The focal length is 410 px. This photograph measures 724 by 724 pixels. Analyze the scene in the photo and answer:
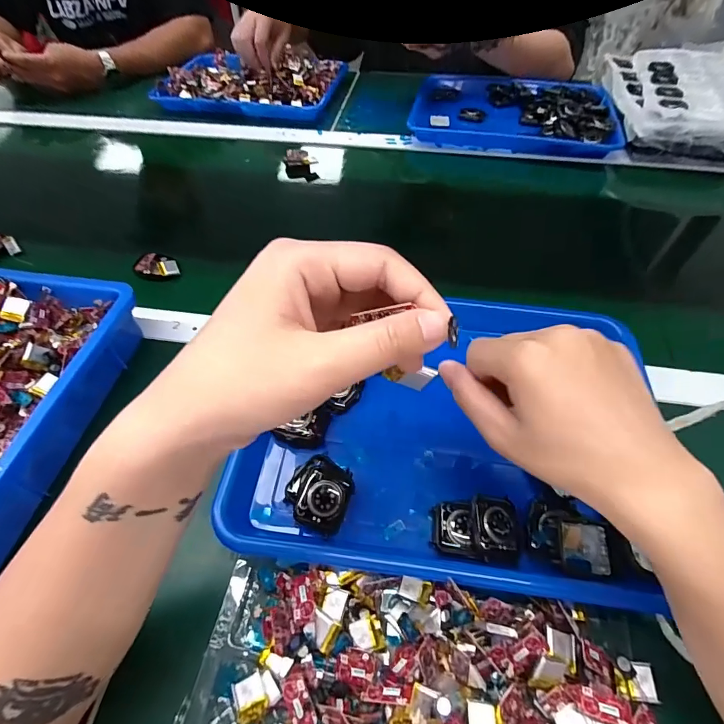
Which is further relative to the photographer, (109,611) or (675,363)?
(675,363)

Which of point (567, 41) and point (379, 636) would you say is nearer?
point (379, 636)

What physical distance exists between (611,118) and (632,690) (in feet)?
2.41

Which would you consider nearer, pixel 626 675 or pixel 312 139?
pixel 626 675

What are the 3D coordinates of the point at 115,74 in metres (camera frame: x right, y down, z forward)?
(-0.502, -0.587, 0.828)

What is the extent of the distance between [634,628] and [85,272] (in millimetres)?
1634

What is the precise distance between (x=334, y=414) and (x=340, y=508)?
8.1 cm

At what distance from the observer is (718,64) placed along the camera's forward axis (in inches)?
27.75

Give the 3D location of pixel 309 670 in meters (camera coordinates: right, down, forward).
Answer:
(-0.032, 0.188, 0.248)

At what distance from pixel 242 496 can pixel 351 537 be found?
0.278ft

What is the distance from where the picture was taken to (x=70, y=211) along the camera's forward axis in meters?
1.29

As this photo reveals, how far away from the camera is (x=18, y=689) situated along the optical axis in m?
0.18

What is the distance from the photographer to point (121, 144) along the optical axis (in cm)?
125.6

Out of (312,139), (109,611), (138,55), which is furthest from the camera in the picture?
(138,55)

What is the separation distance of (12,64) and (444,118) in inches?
31.02

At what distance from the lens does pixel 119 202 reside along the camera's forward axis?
136.3 cm

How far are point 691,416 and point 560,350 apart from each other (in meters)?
0.26

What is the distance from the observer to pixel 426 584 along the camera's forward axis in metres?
0.26

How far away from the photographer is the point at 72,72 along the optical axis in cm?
78.6

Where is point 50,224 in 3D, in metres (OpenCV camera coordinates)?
(-0.959, -0.423, 1.250)

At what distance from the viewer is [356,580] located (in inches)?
10.62

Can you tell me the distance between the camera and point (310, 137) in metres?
0.70

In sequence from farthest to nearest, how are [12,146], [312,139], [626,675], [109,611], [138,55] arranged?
[12,146], [138,55], [312,139], [626,675], [109,611]
